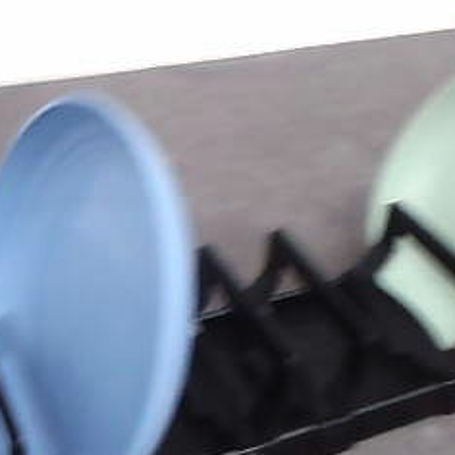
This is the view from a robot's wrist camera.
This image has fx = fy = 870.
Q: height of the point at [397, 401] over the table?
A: Its height is 2.1 cm.
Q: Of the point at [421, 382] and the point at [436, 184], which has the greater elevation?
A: It's the point at [436, 184].
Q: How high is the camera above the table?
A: It's 37.7 cm up.
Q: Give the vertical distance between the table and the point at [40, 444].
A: Its height is 2.6 cm.
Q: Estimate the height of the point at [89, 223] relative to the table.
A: It's 11.8 cm up.
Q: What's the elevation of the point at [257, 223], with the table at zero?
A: It's 0.0 cm up.
